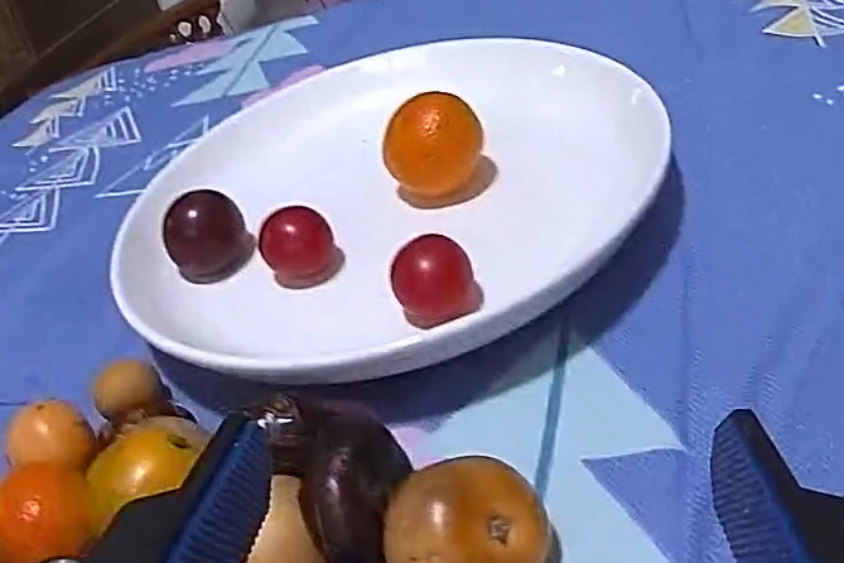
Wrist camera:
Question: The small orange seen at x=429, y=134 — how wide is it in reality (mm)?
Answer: 47 mm.

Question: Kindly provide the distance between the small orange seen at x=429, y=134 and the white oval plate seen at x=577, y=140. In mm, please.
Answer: 72 mm.

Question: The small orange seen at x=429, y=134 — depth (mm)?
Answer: 346 mm.

